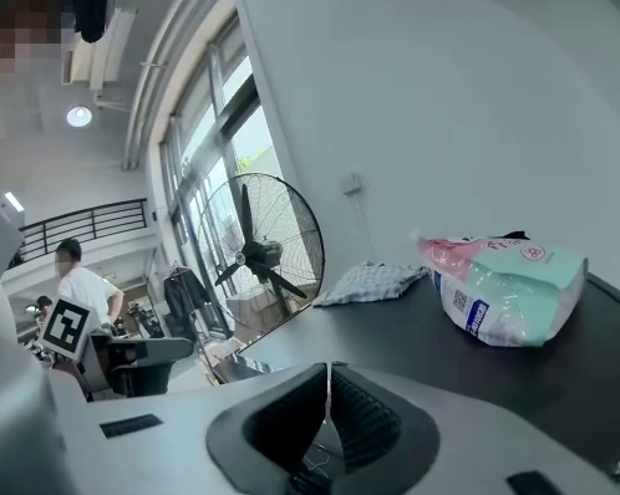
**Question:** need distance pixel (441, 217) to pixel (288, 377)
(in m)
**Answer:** 0.795 meters.

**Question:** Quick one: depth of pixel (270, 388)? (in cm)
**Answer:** 6.9 centimeters.

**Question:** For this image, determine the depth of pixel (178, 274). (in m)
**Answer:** 2.811 meters.

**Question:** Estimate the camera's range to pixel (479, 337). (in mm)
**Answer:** 126 millimeters.

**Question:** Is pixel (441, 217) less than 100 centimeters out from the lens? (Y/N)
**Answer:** Y.

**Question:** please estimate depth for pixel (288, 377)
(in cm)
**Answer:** 8.0 centimeters.

